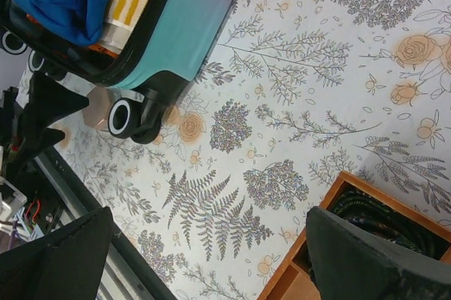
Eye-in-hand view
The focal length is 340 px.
Is the black caster wheel at (124, 115) located at the right of the gripper, in this picture? (Y/N)
N
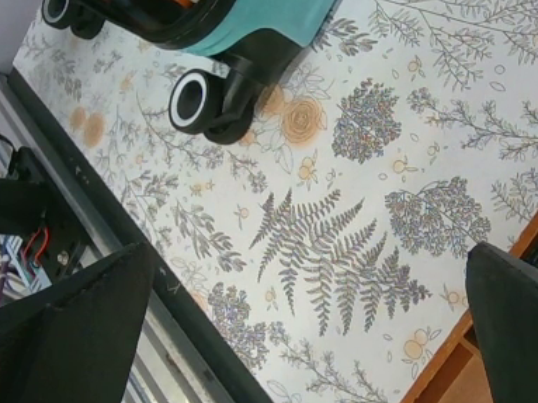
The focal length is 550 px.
Is the black caster wheel at (197, 96) located at the right of the gripper, in this picture? (Y/N)
N
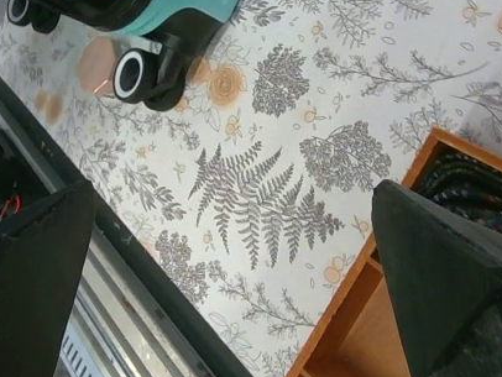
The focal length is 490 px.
Is the black caster wheel at (135, 69) located at the right of the gripper, in this picture? (Y/N)
N
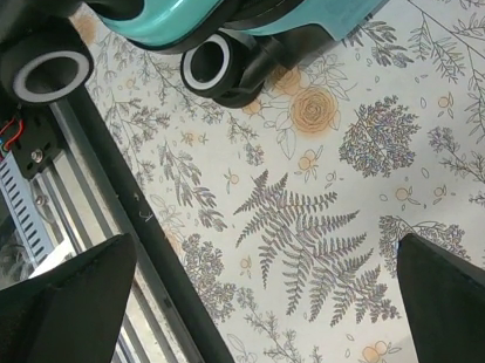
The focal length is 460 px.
Is the black caster wheel at (211, 69) located at the right of the gripper, in this picture? (Y/N)
N
